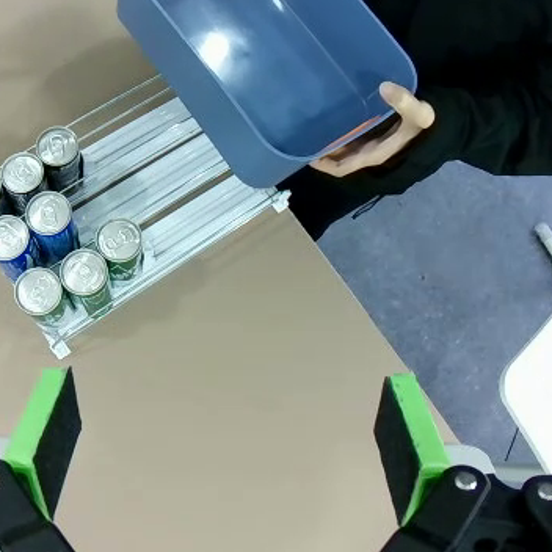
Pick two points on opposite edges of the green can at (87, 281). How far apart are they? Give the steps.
True size ≈ 4.9 cm
Opposite edges: (72, 295), (106, 265)
Size in the image = √((106 - 72)² + (295 - 265)²) = 45 px
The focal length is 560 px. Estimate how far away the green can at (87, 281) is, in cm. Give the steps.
Depth = focal length × true size / size in the image = 560 × 4.9 / 45 = 61.0 cm
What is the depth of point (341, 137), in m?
0.525
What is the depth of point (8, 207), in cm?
67.1
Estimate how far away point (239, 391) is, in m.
0.715
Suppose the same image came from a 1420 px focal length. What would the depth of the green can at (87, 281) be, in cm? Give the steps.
Depth = focal length × true size / size in the image = 1420 × 4.9 / 45 = 154.6 cm
